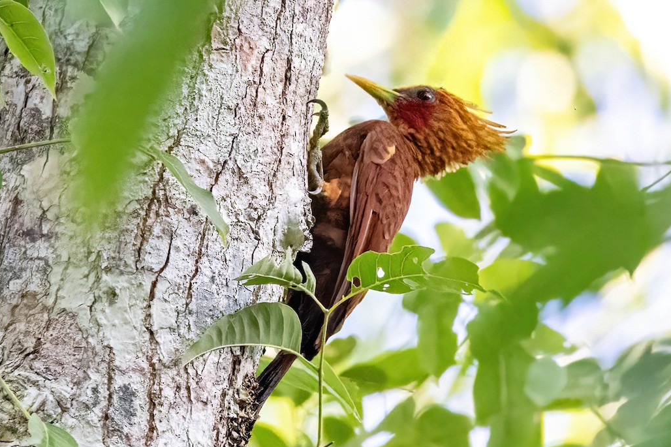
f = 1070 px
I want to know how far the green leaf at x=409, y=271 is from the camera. 0.561 m
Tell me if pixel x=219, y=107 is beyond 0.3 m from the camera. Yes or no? Yes
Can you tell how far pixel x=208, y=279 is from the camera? 0.580 m
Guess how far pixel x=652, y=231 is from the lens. 0.361 m
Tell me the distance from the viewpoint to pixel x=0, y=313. 0.555 m
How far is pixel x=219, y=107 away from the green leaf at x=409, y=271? 0.144 m
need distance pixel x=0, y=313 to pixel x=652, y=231 0.343 m
